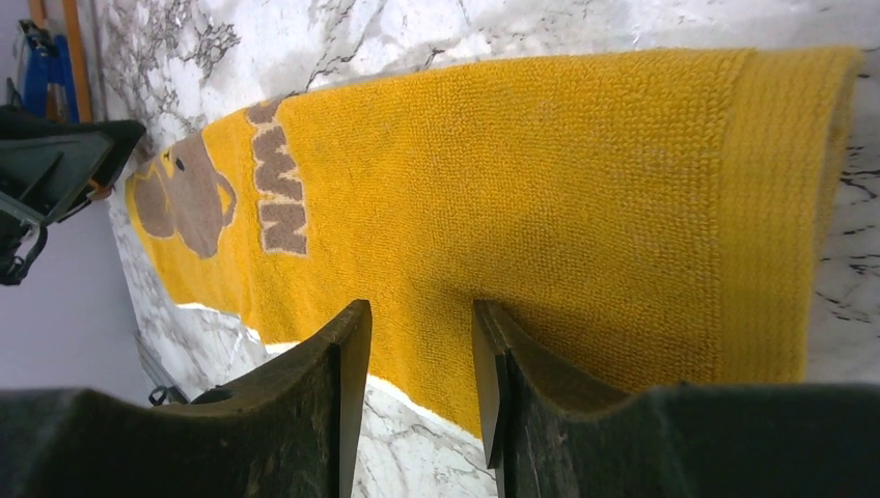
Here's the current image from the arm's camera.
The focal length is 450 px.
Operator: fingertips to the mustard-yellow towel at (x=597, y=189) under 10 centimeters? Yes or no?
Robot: yes
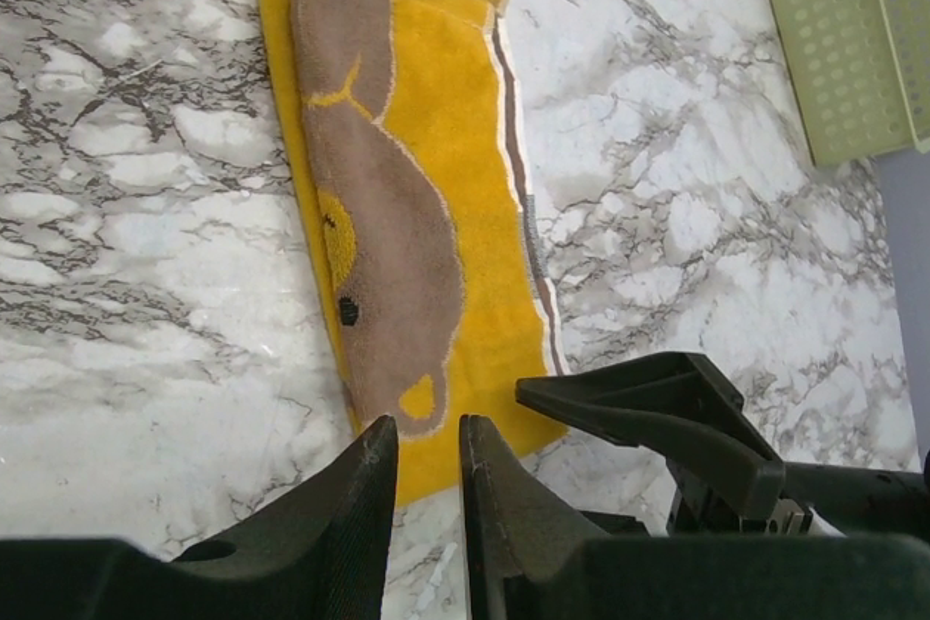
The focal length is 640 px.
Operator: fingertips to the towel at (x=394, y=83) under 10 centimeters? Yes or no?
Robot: no
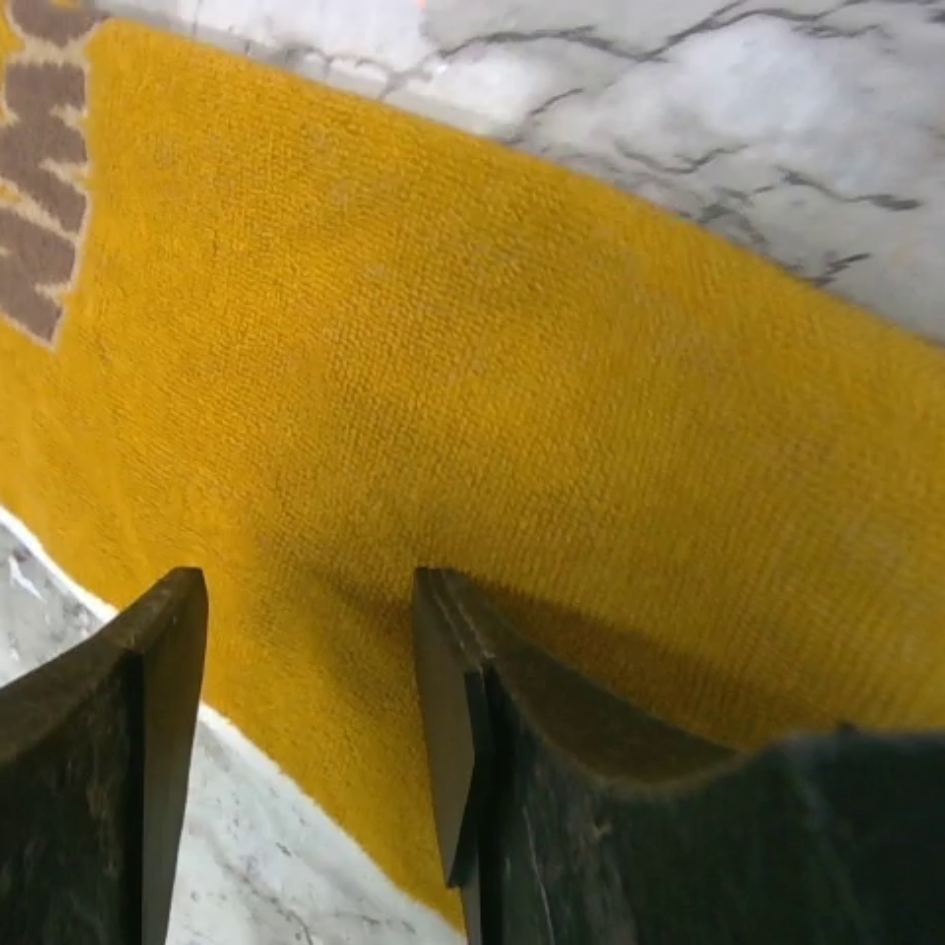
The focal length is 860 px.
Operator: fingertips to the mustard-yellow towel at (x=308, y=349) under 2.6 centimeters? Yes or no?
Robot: no
